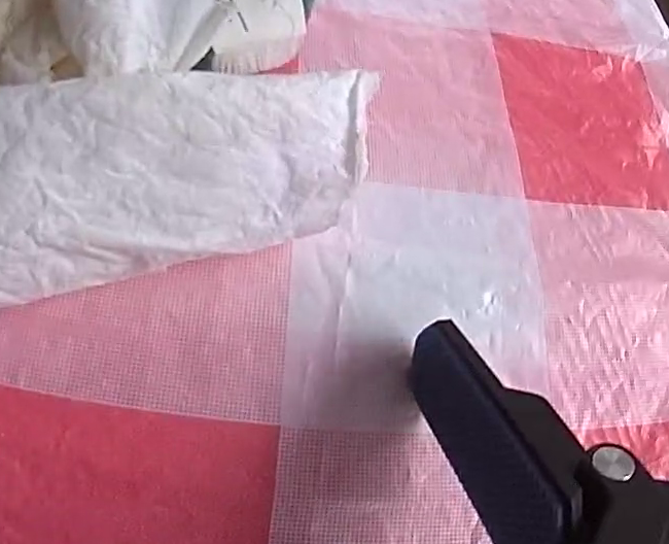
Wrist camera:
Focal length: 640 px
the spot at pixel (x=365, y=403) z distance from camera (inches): 4.6
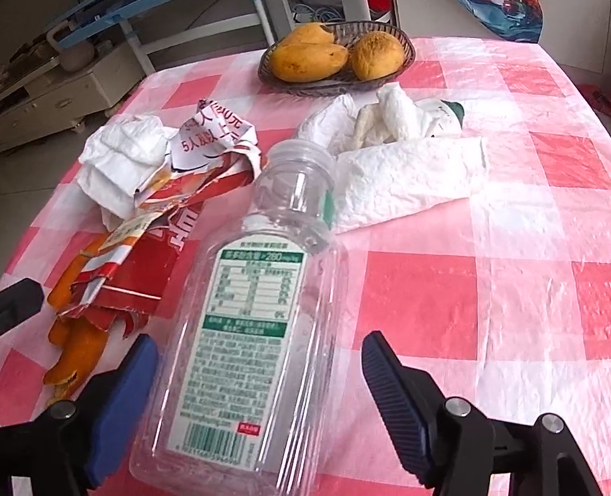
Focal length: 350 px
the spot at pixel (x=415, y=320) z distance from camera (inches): 5.8
